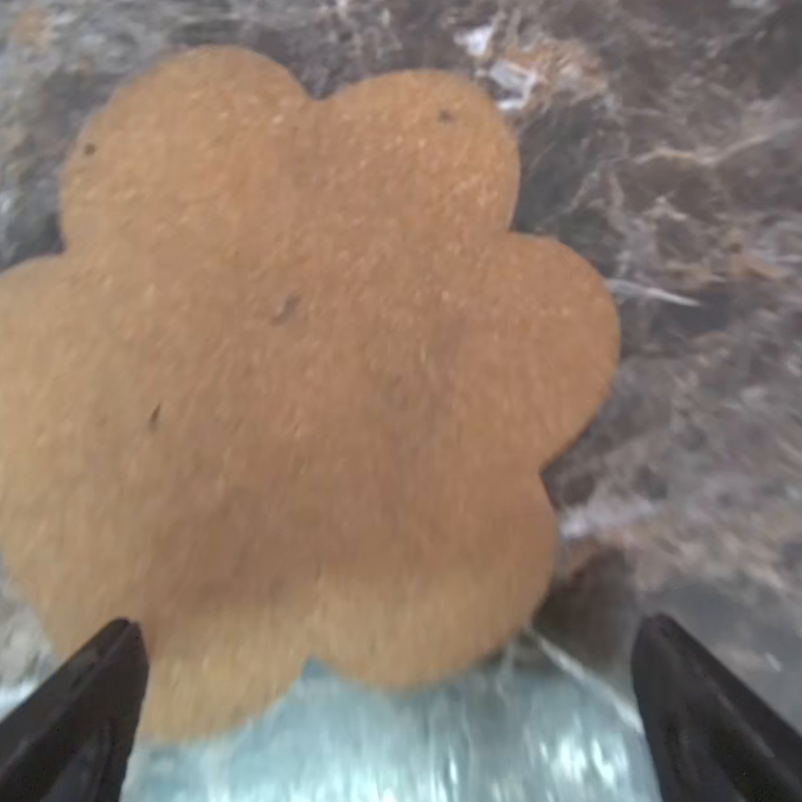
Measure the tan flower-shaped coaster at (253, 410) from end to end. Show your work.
Actual size ≈ 12.3 cm
Edges: (108, 104), (455, 671)
Apparent size = sqrt((455 - 108)^2 + (671 - 104)^2) = 665 px
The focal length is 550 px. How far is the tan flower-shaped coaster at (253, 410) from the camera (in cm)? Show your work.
Distance from the camera = focal length * actual size / apparent size = 550 * 12.3 / 665 = 10.2 cm
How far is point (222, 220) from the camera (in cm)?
10.1
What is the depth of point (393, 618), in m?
0.10
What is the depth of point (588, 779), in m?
0.11
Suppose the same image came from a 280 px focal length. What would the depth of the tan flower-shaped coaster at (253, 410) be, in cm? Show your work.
Distance from the camera = focal length * actual size / apparent size = 280 * 12.3 / 665 = 5.2 cm
